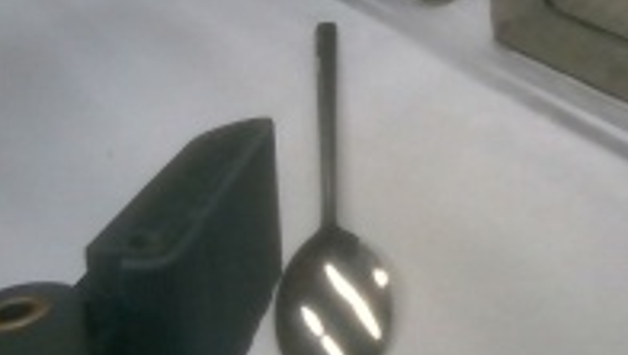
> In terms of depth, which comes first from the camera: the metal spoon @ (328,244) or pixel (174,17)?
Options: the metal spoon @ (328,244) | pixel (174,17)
the metal spoon @ (328,244)
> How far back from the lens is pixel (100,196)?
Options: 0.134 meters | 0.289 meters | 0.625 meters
0.289 meters
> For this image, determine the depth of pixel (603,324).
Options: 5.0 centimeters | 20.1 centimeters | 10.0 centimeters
20.1 centimeters
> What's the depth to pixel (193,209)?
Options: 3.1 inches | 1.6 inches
3.1 inches
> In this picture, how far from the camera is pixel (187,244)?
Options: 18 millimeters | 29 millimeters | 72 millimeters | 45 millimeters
72 millimeters
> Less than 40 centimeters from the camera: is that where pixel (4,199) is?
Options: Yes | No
Yes
